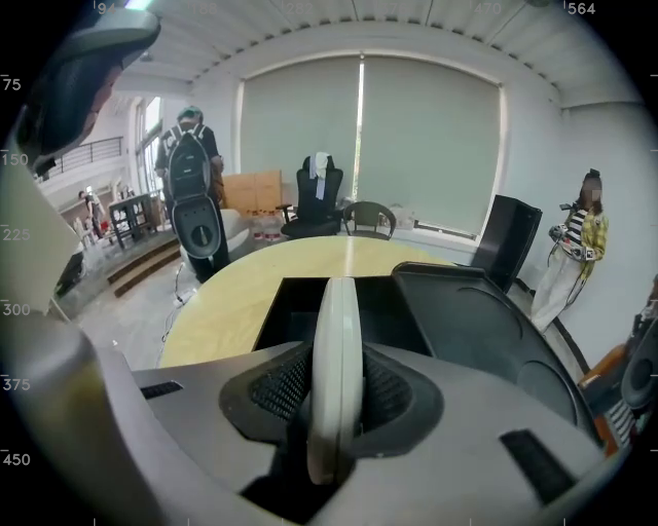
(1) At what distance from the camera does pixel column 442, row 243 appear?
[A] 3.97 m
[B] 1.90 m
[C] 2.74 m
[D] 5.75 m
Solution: B
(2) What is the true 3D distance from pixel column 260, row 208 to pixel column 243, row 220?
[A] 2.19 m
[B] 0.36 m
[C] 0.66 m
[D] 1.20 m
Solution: B
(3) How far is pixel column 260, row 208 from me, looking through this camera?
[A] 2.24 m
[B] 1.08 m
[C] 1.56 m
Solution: A
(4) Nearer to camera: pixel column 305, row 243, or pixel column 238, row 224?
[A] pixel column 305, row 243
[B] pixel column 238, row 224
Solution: A
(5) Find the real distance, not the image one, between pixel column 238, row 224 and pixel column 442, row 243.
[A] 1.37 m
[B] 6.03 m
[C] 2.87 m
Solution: C
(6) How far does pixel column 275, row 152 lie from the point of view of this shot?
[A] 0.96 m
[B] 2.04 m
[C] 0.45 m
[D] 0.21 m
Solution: B
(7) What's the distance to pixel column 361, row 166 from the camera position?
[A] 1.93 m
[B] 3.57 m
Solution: A
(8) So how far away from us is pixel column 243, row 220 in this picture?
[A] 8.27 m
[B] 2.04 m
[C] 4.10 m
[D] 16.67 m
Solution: B
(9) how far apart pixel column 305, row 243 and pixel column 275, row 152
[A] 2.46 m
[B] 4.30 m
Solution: A
